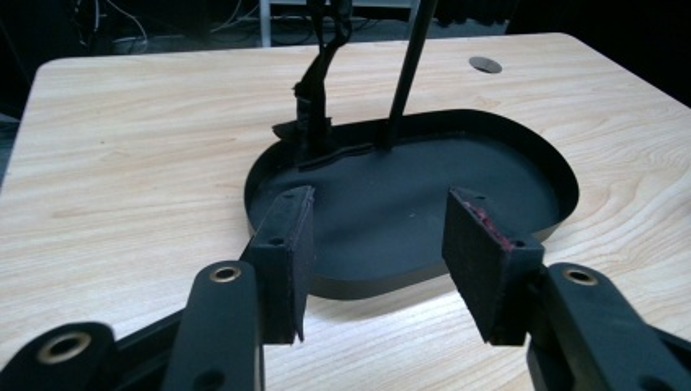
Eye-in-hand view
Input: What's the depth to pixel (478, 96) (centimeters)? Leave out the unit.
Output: 45
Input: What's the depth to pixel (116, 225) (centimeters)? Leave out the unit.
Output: 26
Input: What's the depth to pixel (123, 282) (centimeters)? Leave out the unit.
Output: 23
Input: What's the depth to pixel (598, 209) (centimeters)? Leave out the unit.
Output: 34
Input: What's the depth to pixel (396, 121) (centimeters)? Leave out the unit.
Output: 32
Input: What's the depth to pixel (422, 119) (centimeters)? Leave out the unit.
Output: 36
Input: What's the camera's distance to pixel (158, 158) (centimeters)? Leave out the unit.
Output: 31
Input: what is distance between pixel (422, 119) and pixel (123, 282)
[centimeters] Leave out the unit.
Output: 29
